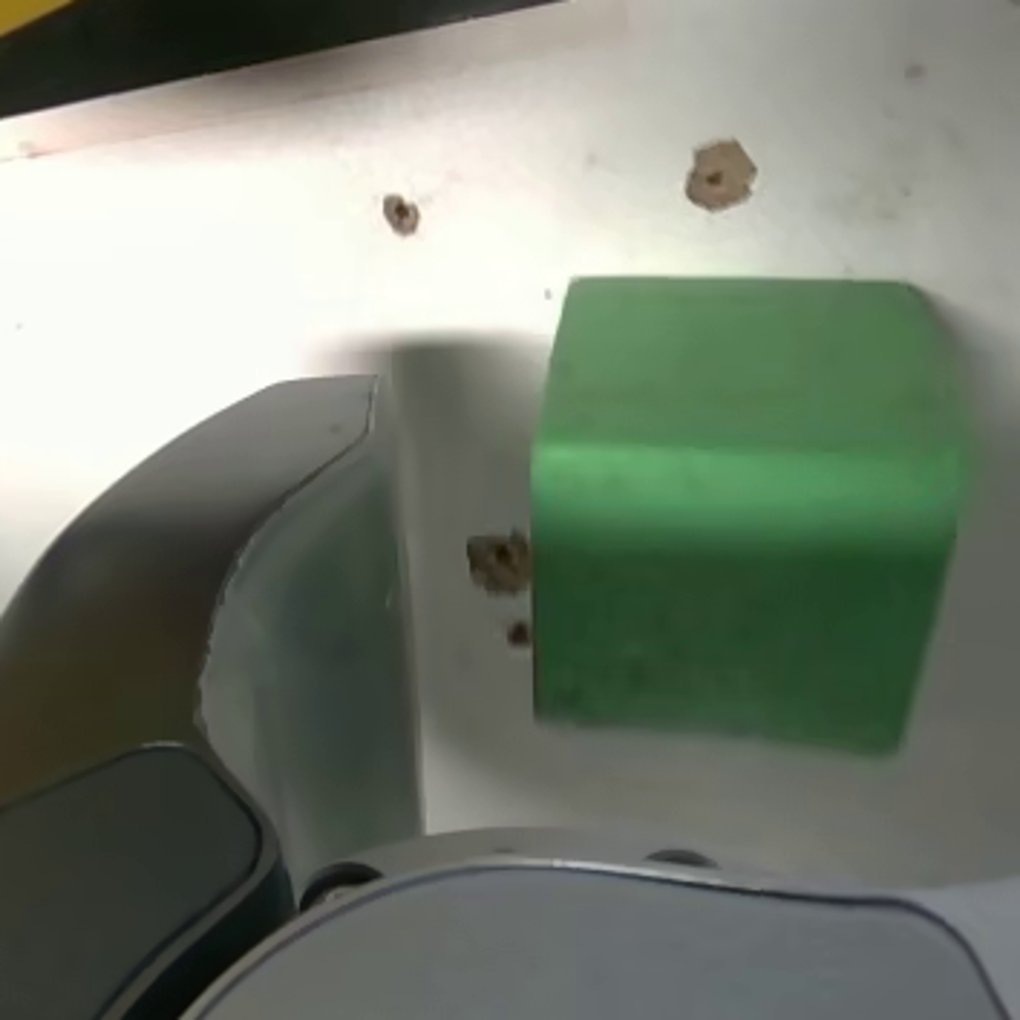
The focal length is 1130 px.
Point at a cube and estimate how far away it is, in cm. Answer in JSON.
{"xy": [753, 511], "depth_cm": 10.7}
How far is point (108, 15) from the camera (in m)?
0.136
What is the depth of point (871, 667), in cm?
11.4
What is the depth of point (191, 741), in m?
0.075
